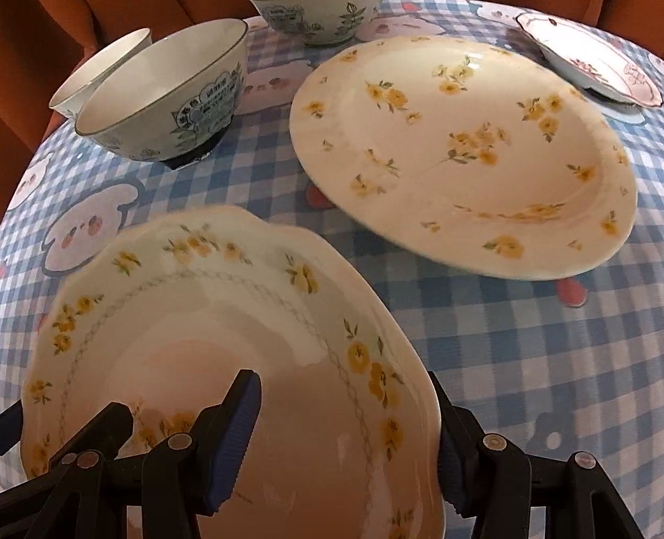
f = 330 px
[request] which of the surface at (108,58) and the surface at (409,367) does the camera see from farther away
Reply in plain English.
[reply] Of the surface at (108,58) and the surface at (409,367), the one sitting further away is the surface at (108,58).
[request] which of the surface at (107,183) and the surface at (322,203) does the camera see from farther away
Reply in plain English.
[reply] Of the surface at (107,183) and the surface at (322,203), the one sitting further away is the surface at (107,183).
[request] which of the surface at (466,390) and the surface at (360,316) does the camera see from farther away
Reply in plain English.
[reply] Of the surface at (466,390) and the surface at (360,316), the one sitting further away is the surface at (466,390).
